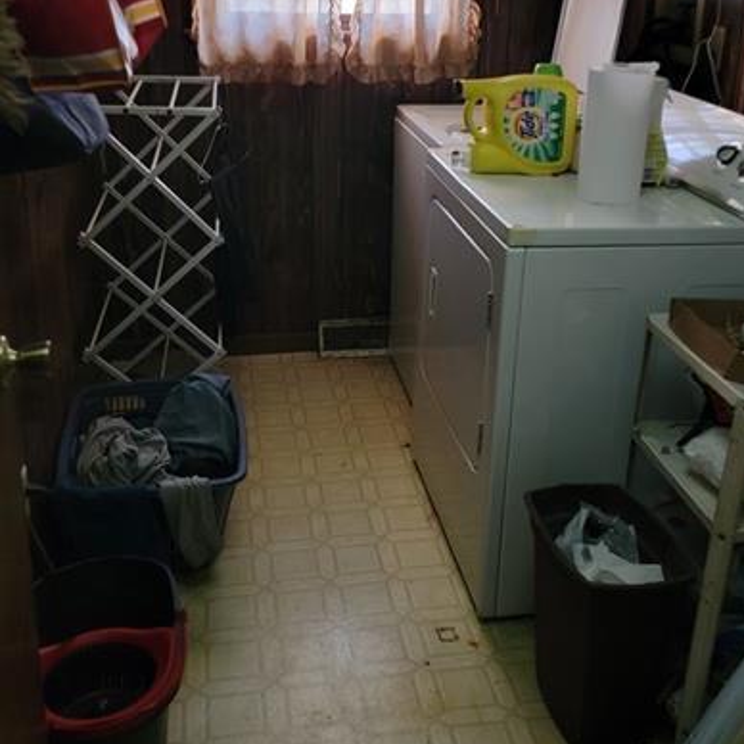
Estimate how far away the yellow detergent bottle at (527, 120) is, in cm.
221.1
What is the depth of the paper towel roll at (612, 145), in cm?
197.9
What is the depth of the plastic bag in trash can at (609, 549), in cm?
179.5
